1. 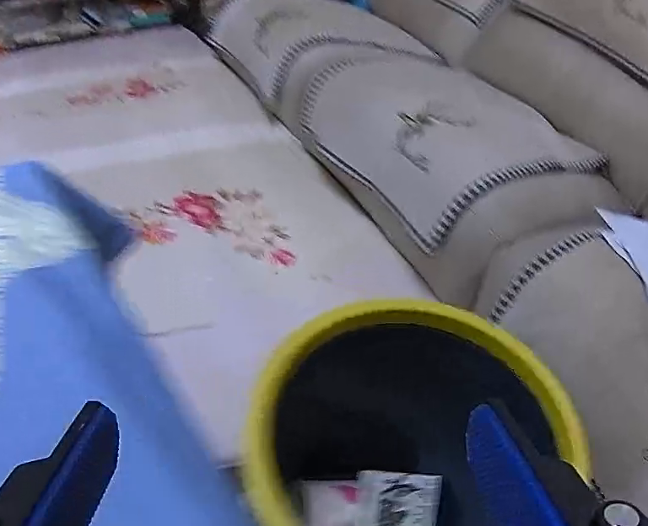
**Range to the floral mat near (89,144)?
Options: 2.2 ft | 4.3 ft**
4.3 ft

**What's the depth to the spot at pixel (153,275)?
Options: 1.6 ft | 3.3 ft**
3.3 ft

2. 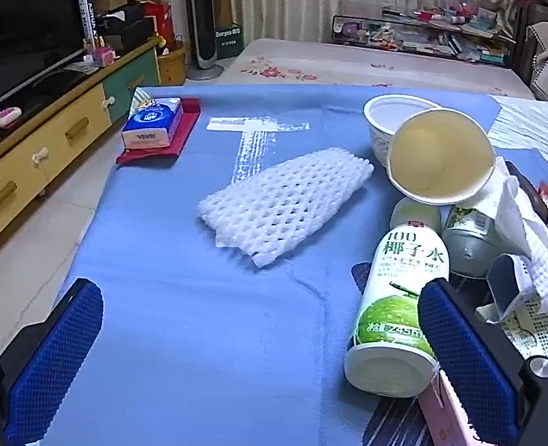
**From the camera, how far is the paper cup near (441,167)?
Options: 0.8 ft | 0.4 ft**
0.8 ft

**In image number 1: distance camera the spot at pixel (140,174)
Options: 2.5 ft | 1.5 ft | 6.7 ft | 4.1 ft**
4.1 ft

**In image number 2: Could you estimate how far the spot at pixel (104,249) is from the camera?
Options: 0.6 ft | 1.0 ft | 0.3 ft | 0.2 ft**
1.0 ft

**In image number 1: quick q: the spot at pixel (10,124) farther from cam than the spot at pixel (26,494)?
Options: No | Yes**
Yes

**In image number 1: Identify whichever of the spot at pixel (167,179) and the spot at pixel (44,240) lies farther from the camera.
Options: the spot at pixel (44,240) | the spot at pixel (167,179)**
the spot at pixel (167,179)

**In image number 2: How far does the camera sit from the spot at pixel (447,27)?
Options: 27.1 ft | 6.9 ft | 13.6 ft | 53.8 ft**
6.9 ft

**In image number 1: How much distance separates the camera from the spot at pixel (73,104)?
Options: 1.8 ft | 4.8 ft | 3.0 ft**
4.8 ft

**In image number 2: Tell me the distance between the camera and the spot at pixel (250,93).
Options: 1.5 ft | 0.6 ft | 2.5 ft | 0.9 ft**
1.5 ft

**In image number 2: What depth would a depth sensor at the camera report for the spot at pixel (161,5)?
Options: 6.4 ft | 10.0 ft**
6.4 ft

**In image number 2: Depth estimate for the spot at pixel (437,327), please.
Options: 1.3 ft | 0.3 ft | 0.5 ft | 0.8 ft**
0.3 ft

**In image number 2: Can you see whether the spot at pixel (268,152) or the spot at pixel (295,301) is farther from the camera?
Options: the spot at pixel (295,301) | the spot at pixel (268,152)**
the spot at pixel (268,152)

